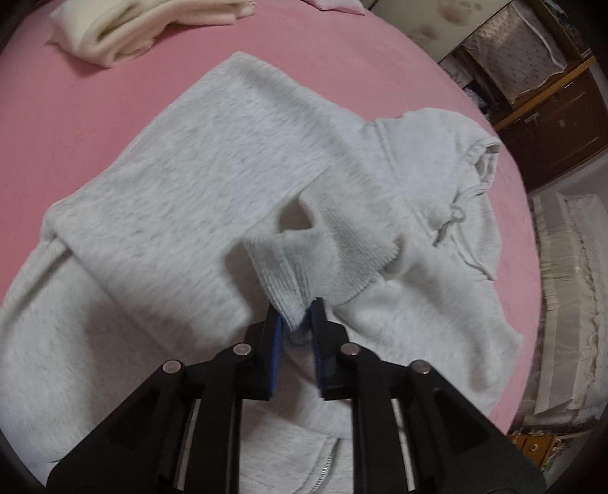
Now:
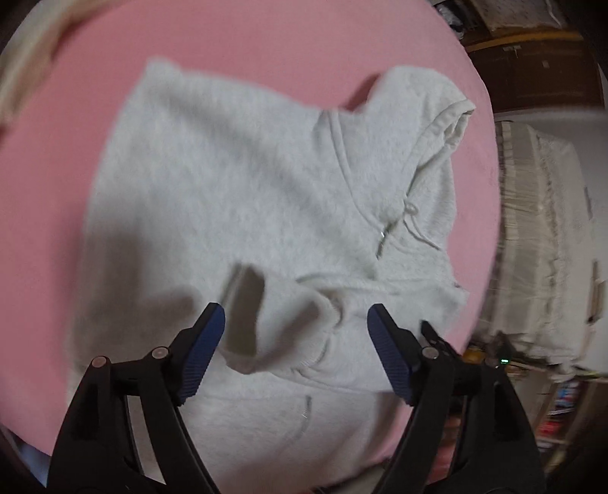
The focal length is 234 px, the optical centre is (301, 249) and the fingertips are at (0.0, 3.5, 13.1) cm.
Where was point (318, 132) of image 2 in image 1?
[364, 129]
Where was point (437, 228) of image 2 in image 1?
[485, 255]
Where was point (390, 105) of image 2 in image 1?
[425, 125]
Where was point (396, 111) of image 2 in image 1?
[432, 136]
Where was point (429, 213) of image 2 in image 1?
[475, 241]
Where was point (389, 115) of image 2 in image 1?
[425, 134]
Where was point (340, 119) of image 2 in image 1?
[383, 120]
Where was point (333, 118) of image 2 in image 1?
[377, 120]
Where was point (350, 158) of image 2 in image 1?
[395, 153]
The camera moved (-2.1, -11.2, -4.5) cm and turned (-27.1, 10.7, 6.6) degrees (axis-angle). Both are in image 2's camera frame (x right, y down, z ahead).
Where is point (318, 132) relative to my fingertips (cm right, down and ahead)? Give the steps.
Match in image 1: (364, 129)
Lens distortion: large, but it has little effect on this depth
With the camera's turn undone = (364, 129) rotated by (27.1, -10.7, -6.6) degrees = (309, -74)
Shift in y = -74 - 132 = -206 px
Pixels from centre = -74 - 249 = -323 px
Depth = (focal length * move down - pixels from centre * move ahead) / shift = (234 * (-11.2) - (-323) * (-4.5)) / (-206) = (-2620.8 - 1453.5) / (-206) = -4074.3 / (-206) = 19.8 cm
Right of the camera ~ 1.6 cm
Down from the camera ~ -10.9 cm
Offset = (right, down, depth) - fingertips = (1.6, -10.9, 19.8) - (0.0, 3.5, 13.1) = (1.6, -14.4, 6.7) cm
Would closing now pinch that exact spot? no
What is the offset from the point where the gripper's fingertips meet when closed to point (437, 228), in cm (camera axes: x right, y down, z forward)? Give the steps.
Match in image 1: (485, 255)
Lens distortion: large, but it has little effect on this depth
With the camera's turn undone = (485, 255) rotated by (27.1, -10.7, -6.6) degrees = (432, 123)
Shift in y = 123 - 228 = -105 px
Pixels from centre = 123 - 249 = -126 px
Depth = (focal length * move down - pixels from centre * move ahead) / shift = (234 * (-11.2) - (-126) * (-4.5)) / (-105) = (-2620.8 - 567) / (-105) = -3187.8 / (-105) = 30.4 cm
Right of the camera ~ 20.2 cm
Down from the camera ~ -3.1 cm
Offset = (right, down, depth) - fingertips = (20.2, -3.1, 30.4) - (0.0, 3.5, 13.1) = (20.2, -6.6, 17.3) cm
Would closing now pinch that exact spot? no
